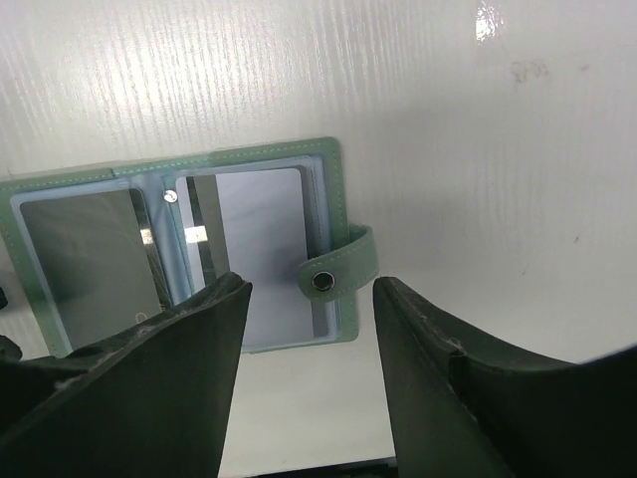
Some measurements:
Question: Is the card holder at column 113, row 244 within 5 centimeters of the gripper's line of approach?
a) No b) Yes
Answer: a

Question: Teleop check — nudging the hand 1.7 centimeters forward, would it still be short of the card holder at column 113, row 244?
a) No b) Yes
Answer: b

